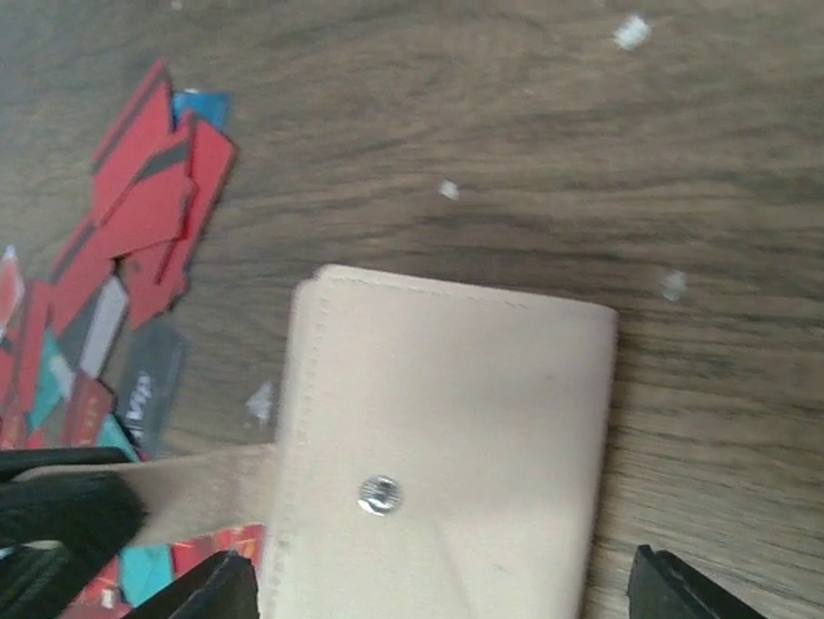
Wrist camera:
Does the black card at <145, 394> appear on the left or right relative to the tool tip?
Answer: left
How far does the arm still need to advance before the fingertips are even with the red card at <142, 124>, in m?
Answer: about 0.271 metres
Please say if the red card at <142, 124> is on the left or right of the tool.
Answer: left
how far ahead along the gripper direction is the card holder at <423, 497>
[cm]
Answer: about 4.2 centimetres
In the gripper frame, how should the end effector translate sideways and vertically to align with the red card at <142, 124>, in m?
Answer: 0.160 metres to the left, 0.056 metres up
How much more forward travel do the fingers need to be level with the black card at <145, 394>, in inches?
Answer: about 7.3 inches
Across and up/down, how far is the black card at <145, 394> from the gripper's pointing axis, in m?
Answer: 0.144 metres to the left, 0.063 metres down
